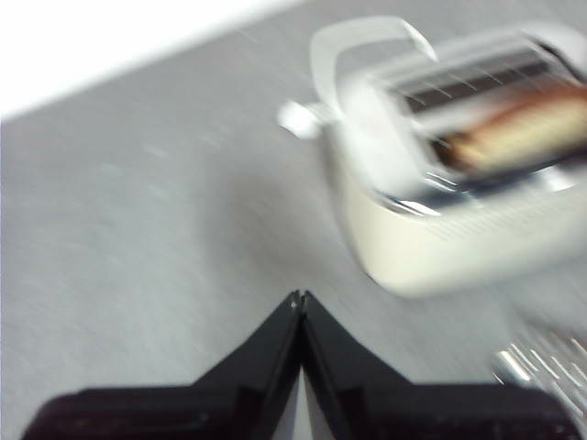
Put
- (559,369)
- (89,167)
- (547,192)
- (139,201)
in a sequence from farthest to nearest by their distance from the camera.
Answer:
1. (89,167)
2. (139,201)
3. (559,369)
4. (547,192)

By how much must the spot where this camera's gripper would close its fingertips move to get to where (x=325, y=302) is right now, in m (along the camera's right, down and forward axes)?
(0.028, 0.066, 0.334)

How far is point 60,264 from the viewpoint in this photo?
0.528 meters

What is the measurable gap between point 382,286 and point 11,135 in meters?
0.615

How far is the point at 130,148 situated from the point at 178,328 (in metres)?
0.296

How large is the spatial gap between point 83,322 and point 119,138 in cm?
28.2

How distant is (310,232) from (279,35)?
0.386m

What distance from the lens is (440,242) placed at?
34.8 centimetres

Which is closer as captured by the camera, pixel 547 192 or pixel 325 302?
pixel 547 192

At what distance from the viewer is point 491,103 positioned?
1.162 ft

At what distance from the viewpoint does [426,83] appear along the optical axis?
0.373m

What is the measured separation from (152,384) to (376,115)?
0.353 m

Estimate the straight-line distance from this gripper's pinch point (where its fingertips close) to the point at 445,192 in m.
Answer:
0.213

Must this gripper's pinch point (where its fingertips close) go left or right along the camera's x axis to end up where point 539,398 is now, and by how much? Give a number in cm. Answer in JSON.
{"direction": "right", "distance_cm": 3.1}

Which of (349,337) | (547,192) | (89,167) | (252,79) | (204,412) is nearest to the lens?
(204,412)

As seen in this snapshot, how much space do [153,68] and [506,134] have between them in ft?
1.907

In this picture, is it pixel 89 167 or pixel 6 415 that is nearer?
pixel 6 415

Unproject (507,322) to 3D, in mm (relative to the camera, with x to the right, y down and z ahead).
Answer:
(216, 106, 437)

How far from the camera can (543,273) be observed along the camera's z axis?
46.0 centimetres

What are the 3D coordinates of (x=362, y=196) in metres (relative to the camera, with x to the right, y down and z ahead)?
(0.052, -0.020, 0.347)

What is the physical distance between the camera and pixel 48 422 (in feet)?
0.172

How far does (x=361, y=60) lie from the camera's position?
662 mm

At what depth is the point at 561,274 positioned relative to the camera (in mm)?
457

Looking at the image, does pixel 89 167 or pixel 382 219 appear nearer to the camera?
pixel 382 219

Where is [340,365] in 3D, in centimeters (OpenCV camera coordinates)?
(0.8, 2.9, 8.5)

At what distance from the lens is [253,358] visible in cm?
8.8

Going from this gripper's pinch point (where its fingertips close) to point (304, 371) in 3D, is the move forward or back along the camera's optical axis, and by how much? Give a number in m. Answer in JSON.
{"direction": "back", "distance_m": 0.018}
